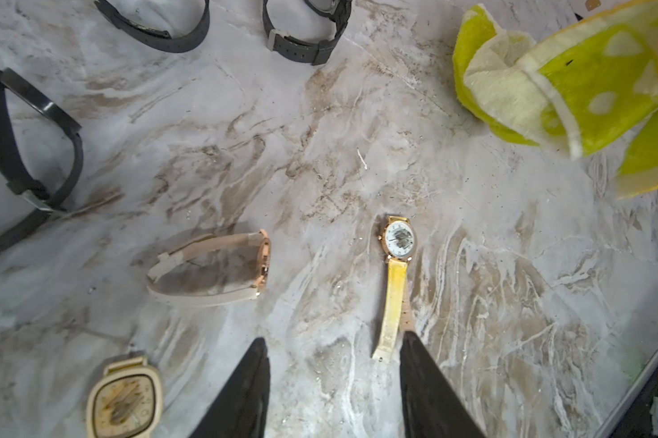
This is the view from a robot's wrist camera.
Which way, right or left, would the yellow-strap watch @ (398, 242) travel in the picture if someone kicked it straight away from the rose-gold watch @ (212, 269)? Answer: Right.
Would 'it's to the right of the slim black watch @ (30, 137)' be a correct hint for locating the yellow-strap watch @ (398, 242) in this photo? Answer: Yes.
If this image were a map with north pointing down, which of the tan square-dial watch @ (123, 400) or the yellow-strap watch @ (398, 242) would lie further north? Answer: The tan square-dial watch.
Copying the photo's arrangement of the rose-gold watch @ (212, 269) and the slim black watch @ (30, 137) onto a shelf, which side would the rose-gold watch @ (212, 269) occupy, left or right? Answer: Right.
